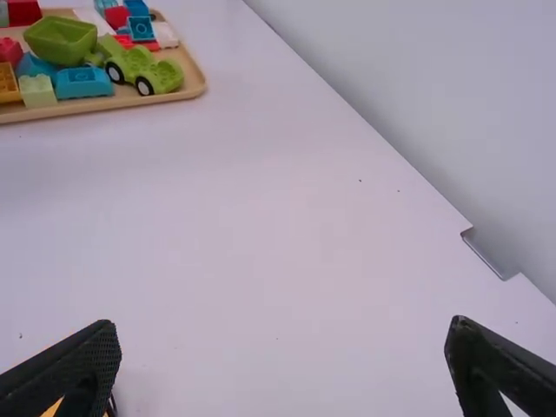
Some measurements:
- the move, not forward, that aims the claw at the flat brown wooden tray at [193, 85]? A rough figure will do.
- 12 cm left / 3 cm up
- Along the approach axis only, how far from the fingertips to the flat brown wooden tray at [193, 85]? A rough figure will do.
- Approx. 43 cm
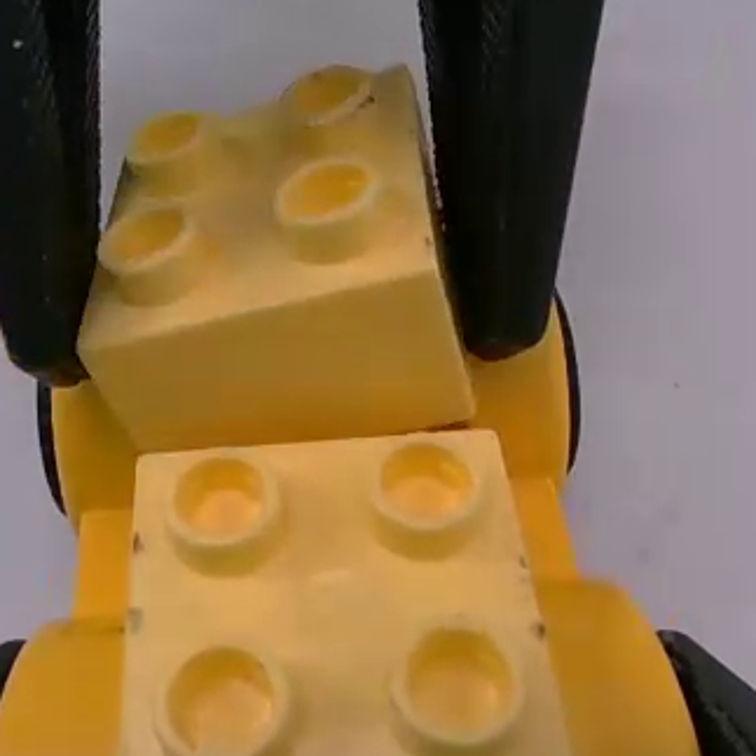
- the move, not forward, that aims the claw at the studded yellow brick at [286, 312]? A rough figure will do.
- 1 cm left / 4 cm up
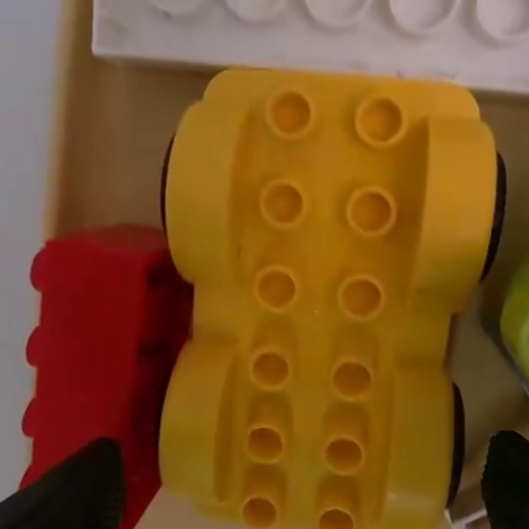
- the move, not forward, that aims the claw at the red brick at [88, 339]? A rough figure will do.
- 4 cm left / 2 cm up
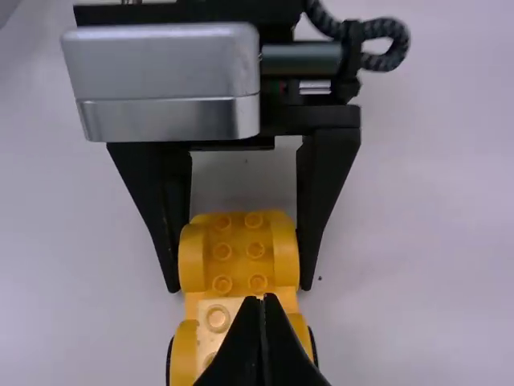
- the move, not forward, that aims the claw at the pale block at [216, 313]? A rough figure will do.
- 2 cm left / 3 cm down
